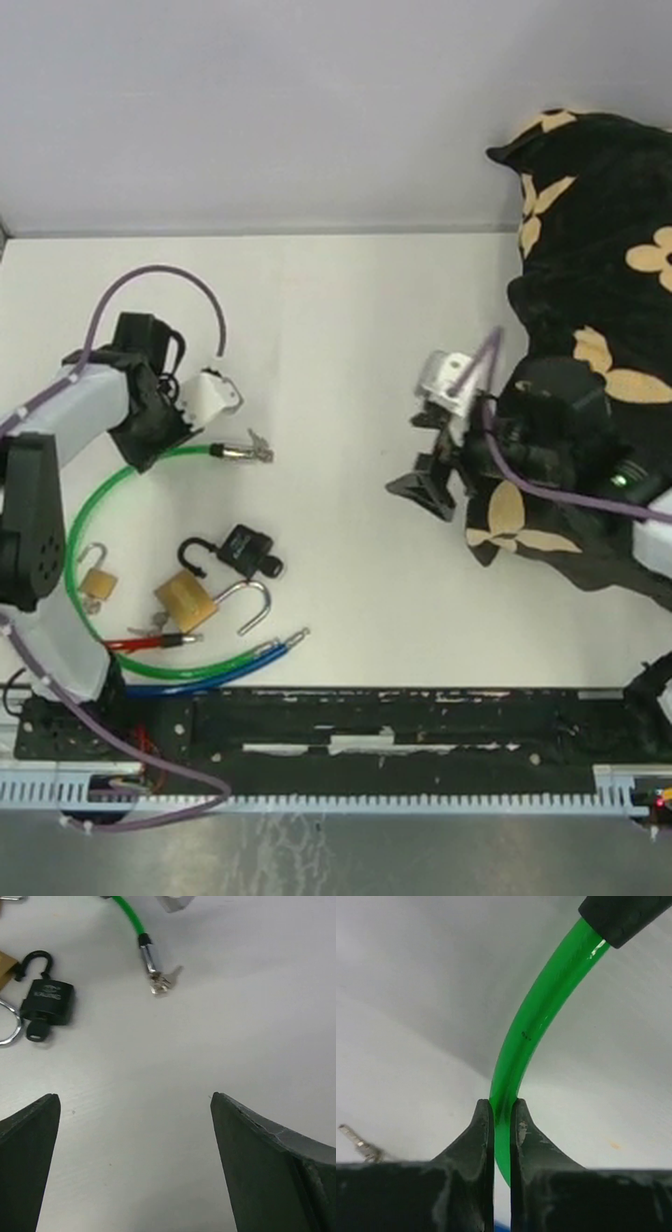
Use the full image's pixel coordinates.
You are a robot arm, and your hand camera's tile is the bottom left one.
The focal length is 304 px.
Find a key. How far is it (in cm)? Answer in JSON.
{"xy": [37, 1031], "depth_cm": 34.8}
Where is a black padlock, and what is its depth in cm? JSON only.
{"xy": [47, 1001], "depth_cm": 35.1}
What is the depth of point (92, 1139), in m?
0.330
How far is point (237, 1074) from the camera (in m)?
0.365
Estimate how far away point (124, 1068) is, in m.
0.358
